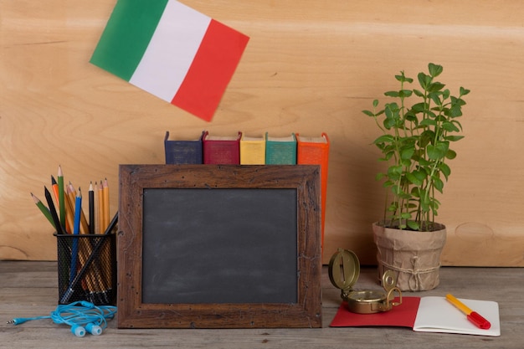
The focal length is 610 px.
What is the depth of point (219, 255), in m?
0.933
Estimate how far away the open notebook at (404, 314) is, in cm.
94.3
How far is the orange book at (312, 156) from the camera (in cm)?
117.1
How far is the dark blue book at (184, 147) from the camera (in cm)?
117.9
